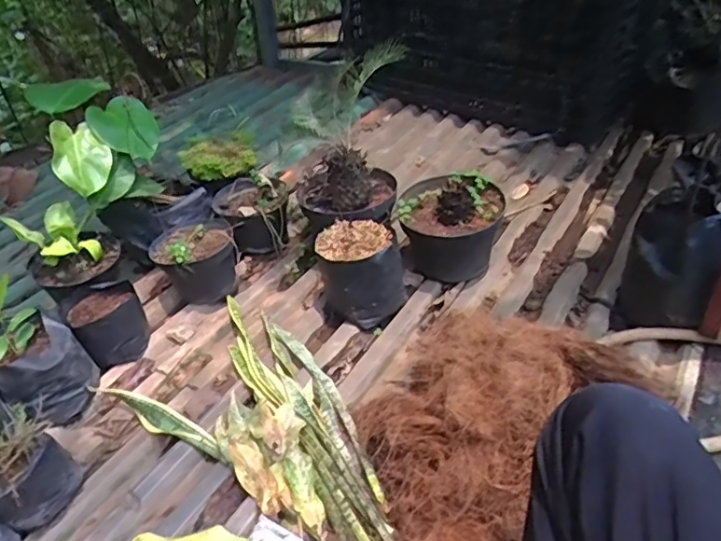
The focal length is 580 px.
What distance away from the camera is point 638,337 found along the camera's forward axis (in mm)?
989

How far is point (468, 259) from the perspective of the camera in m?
1.156

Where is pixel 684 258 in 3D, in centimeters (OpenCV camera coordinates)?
(50.2, -1.8, 89.2)

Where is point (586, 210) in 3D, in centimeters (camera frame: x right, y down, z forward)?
(54.4, -14.5, 138.9)

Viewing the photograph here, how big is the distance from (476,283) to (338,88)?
48.1cm

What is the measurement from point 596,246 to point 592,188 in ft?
0.798

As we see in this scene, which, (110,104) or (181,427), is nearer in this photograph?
(181,427)

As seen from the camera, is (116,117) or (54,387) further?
(116,117)

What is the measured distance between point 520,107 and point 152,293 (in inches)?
47.66

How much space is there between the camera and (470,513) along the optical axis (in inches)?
27.29

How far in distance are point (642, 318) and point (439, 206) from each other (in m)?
0.420

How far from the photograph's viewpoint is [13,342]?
96.8 cm

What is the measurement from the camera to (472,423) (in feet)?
2.333

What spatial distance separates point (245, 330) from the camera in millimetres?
1095

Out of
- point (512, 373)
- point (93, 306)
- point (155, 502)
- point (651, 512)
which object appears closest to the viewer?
point (651, 512)

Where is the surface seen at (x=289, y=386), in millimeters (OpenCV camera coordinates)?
(-119, 194, 963)

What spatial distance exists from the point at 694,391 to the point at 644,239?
0.816 feet

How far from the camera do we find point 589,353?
2.634 ft

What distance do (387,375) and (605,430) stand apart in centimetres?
60.0

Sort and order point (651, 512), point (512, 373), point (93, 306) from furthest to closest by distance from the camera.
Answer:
point (93, 306) → point (512, 373) → point (651, 512)

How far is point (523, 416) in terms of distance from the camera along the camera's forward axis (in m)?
0.691

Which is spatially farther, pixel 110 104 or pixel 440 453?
pixel 110 104

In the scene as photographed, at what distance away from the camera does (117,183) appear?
112.7cm
